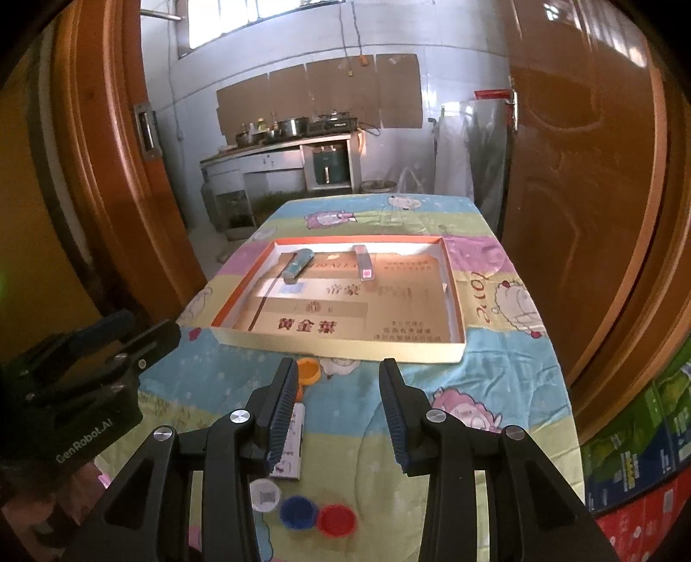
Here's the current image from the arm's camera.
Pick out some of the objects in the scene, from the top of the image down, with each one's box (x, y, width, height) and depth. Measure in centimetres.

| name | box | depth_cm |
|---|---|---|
| metal cooking pot | [277, 117, 33, 23] | 157.7 |
| metal cooking pot | [264, 128, 18, 15] | 156.9 |
| metal cooking pot | [235, 131, 31, 17] | 167.0 |
| white rectangular box | [211, 236, 254, 127] | 32.7 |
| orange plastic ring | [297, 358, 24, 28] | 26.7 |
| white bottle cap | [249, 479, 32, 34] | 17.4 |
| blue bottle cap | [279, 495, 40, 35] | 15.6 |
| red bottle cap | [317, 504, 40, 34] | 15.0 |

